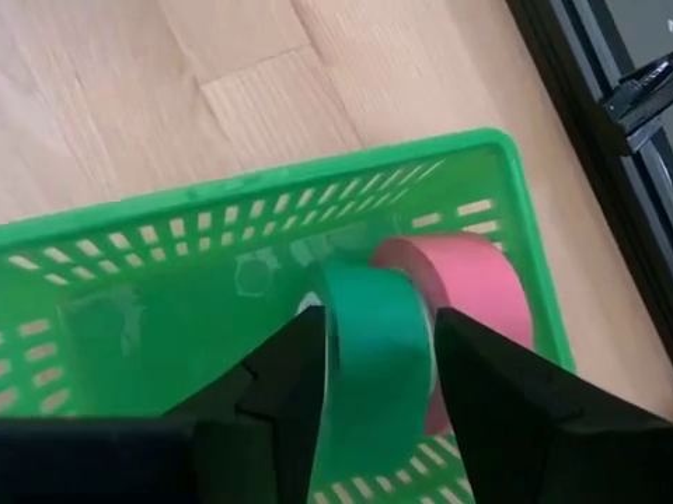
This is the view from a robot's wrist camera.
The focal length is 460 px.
Input: Tell me which of the spot at (330, 84) and the green perforated plastic basket near (65, 303) sits nearer to the lens.
Output: The green perforated plastic basket near (65, 303) is nearer the lens.
Input: Tell me which of the spot at (532, 294) and the spot at (302, 255) sits nearer to the lens.
Output: The spot at (532, 294) is nearer the lens.
Input: Tell me which of the spot at (457, 70) and the spot at (407, 252) sits nearer to the lens.
Output: The spot at (407, 252) is nearer the lens.
Input: Tell me which of the spot at (212, 219) and the spot at (467, 178) sits nearer to the lens.
Output: The spot at (212, 219) is nearer the lens.
